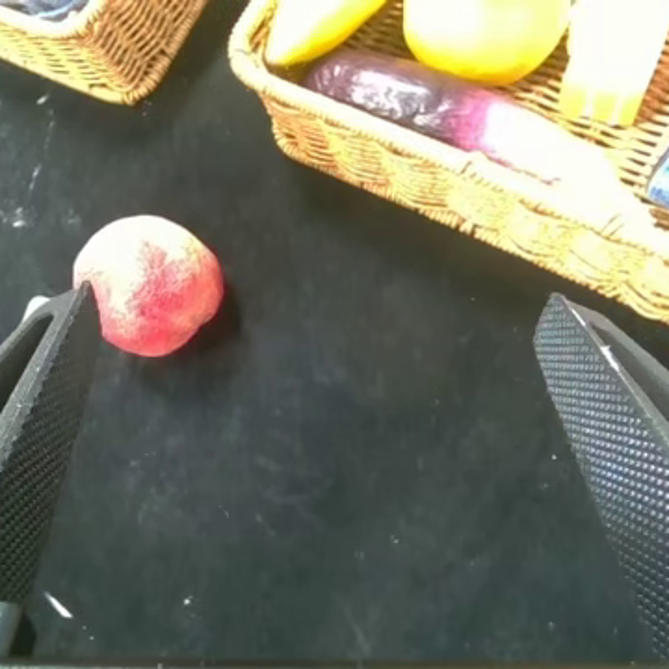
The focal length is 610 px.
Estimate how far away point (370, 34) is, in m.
0.320
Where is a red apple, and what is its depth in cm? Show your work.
Position in the image: (147, 266)
Endpoints: (98, 230), (194, 334)
Apparent size = sqrt((194 - 98)**2 + (334 - 230)**2) = 142 px
Physical size ~ 6.8 cm
Depth = focal length * physical size / apparent size = 610 * 6.8 / 142 = 29.2 cm
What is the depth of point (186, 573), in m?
0.296
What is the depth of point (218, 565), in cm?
29.2
